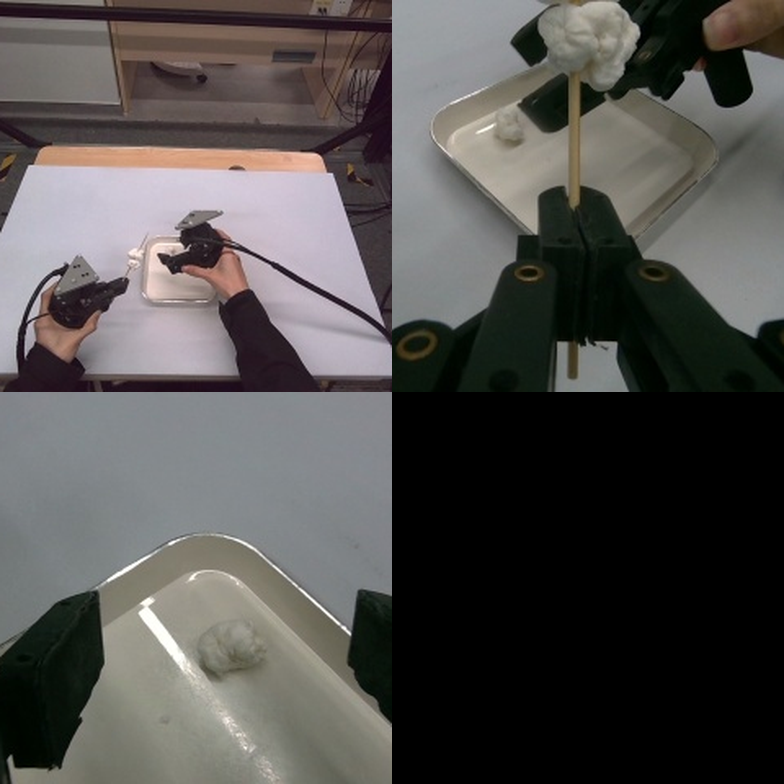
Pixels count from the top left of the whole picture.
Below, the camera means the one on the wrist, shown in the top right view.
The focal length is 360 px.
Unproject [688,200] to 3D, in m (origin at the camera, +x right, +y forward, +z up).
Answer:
(0.063, 0.239, -0.003)

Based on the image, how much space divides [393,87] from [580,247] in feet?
0.837

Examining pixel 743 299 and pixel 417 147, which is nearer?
pixel 743 299

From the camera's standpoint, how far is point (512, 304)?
60 mm

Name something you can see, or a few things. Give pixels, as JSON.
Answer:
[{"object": "thin wooden stick", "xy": [575, 138]}]

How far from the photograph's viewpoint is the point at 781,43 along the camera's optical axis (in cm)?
21.5

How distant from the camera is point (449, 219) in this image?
19.3cm

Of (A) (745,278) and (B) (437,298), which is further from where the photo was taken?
(A) (745,278)

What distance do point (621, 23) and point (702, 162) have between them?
0.164 metres

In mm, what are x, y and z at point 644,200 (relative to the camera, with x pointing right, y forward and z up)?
(34, 229, -3)

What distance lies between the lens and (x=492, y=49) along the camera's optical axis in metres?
0.319

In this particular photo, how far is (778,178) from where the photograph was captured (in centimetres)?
26.9

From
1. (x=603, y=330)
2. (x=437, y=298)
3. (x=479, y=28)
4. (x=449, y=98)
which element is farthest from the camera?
(x=479, y=28)

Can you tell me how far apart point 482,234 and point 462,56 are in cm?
19.2

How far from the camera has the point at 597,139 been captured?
25.8 centimetres

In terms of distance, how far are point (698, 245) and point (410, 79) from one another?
0.247m

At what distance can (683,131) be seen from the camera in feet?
0.871

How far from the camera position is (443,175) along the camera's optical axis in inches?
8.37
